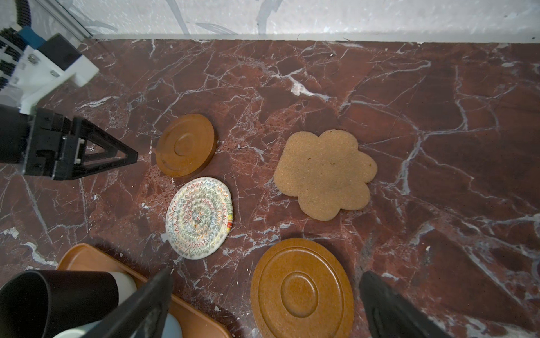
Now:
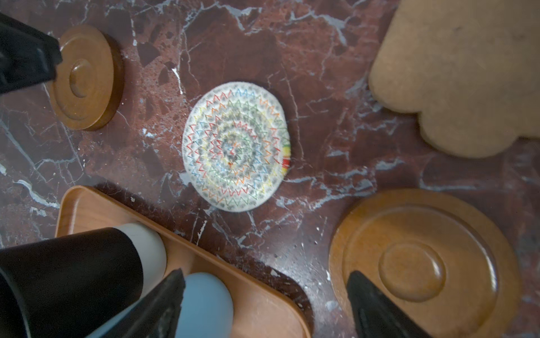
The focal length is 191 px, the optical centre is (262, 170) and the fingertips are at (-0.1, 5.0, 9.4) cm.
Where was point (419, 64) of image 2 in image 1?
[295, 172]
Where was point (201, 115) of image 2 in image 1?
[182, 195]
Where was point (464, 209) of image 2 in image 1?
[321, 249]
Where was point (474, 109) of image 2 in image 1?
[320, 195]
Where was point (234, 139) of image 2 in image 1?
[200, 210]
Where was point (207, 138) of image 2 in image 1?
[184, 209]
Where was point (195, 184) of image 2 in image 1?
[170, 240]
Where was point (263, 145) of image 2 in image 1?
[217, 213]
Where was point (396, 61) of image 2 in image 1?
[284, 171]
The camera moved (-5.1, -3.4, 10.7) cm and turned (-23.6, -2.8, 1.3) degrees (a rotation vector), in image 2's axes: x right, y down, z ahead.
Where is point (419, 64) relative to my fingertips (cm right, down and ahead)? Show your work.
Same point in image 1: (295, 172)
Lens distortion: small
Corrected for the turn = (295, 172) rotated by (23.6, 2.8, -1.3) degrees = (307, 88)
Shift in x = 307 - 419 = -112 px
Pixels from centre = 307 - 262 = 45 px
Depth = (focal length * move right - pixels from centre * move ahead) / shift = (191 * (-5.1) - 45 * 10.7) / (-112) = (-974.1 - 481.5) / (-112) = -1455.6 / (-112) = 13.0 cm
Right of the camera ≈ 10.7 cm
Down from the camera ≈ -6.8 cm
From the fingertips = (right, down, depth) - fingertips = (10.7, -6.8, 13.0) - (-0.1, 5.0, 9.4) = (10.8, -11.8, 3.6) cm
Is that point where the fingertips would close? no
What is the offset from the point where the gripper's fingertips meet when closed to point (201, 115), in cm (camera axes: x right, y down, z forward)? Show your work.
Same point in image 1: (182, 195)
Lens distortion: small
Corrected for the turn = (182, 195) rotated by (23.6, 2.8, -1.3) degrees = (190, 117)
Shift in x = 190 - 201 = -11 px
Pixels from centre = 190 - 262 = -72 px
Depth = (focal length * move right - pixels from centre * move ahead) / shift = (191 * (-5.1) - (-72) * 10.7) / (-11) = (-974.1 - (-770.4)) / (-11) = -203.7 / (-11) = 18.5 cm
Right of the camera ≈ -5.9 cm
Down from the camera ≈ -5.0 cm
From the fingertips = (right, down, depth) - fingertips = (-5.9, -5.0, 18.5) - (-0.1, 5.0, 9.4) = (-5.8, -10.0, 9.1) cm
Is that point where the fingertips would close? no
